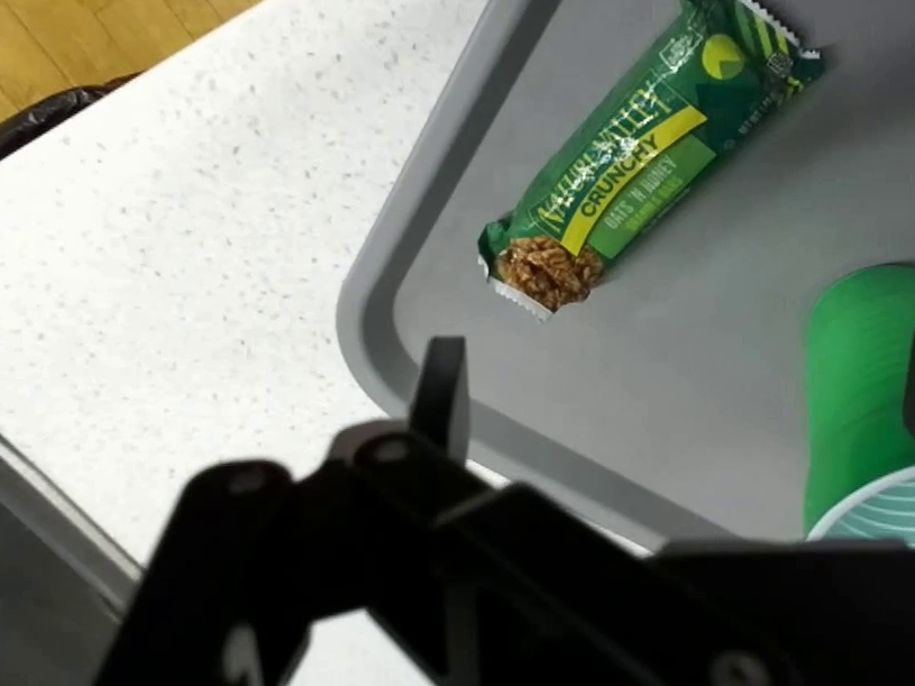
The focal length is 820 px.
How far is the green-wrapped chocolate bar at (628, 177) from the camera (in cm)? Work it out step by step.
True span ≈ 12.9 cm
Edge pixels: (523, 306), (766, 11)
Apparent span = √((766 - 523)² + (306 - 11)²) = 382 px
Distance = focal length × true span / apparent span = 820 × 12.9 / 382 = 27.7 cm
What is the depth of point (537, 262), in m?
0.298
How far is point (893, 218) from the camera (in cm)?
29.5
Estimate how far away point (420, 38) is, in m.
0.290
